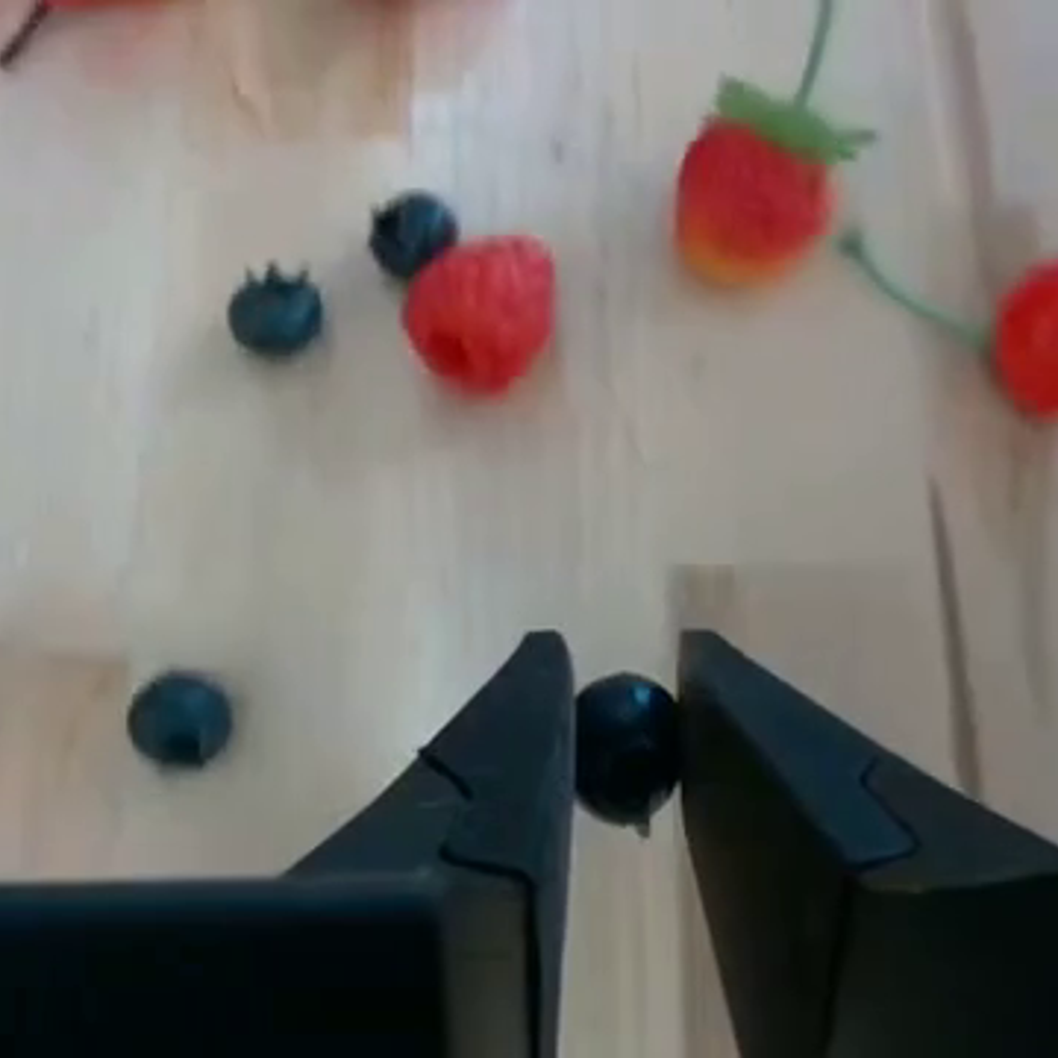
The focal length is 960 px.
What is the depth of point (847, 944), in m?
0.064
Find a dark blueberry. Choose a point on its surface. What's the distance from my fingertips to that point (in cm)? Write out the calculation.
Where the fingertips would meet: pixel (643, 690), depth ≈ 10.9 cm
Dark blueberry: pixel (630, 745), depth ≈ 10.2 cm
Ahead = object depth - fingertip depth = 10.2 - 10.9 = -0.7 cm
Right of the fingertips ≈ -0.2 cm
Down from the fingertips ≈ 0.5 cm
Distance = √(ahead² + right² + down²) = √((-0.7)² + (-0.2)² + 0.5²) = 0.9 cm
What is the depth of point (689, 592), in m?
0.155
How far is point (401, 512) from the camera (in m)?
0.159
